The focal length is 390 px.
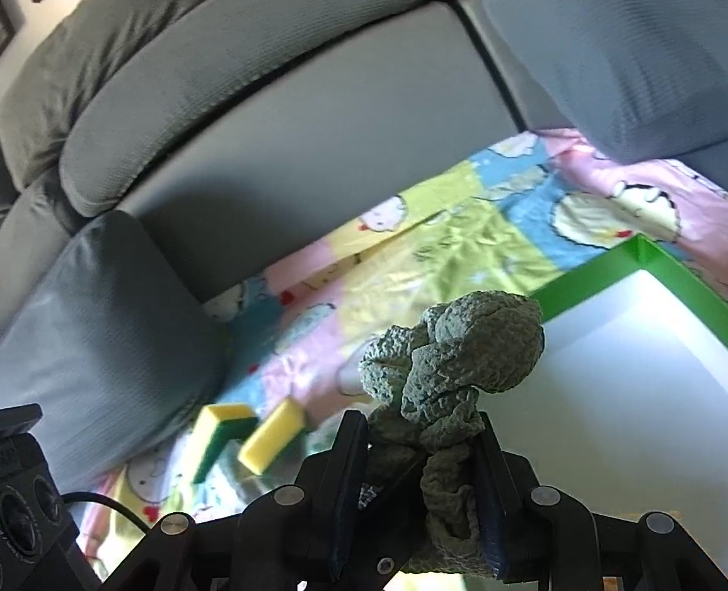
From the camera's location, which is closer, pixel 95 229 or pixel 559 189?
pixel 559 189

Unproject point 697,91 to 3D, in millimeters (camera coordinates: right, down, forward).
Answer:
(395, -269, 296)

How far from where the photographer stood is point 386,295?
17.91 inches

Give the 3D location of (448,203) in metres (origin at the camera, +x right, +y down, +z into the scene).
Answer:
(0.117, -0.132, 0.531)

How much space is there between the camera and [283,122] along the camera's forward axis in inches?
20.98

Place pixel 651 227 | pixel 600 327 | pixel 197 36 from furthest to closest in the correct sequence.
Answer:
pixel 197 36
pixel 651 227
pixel 600 327

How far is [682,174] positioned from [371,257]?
43.8cm

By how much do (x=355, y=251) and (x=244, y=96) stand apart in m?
0.300

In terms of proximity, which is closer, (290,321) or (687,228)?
(687,228)

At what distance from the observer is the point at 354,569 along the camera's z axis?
75 millimetres

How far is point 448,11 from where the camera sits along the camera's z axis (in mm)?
471

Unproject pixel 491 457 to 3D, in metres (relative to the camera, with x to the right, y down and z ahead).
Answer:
(0.030, 0.039, 0.084)

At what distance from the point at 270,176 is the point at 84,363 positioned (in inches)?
15.14

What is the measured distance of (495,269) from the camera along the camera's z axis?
14.83 inches

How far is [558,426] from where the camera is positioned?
22.2cm

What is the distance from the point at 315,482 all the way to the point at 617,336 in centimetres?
25.3

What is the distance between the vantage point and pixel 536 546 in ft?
0.190

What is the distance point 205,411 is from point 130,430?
0.739ft

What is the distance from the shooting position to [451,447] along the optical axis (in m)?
0.095

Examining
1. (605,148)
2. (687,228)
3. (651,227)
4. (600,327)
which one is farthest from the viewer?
(605,148)

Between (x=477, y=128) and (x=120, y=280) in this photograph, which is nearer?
(x=120, y=280)

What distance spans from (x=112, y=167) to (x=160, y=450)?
446mm

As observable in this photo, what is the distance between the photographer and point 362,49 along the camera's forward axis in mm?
496
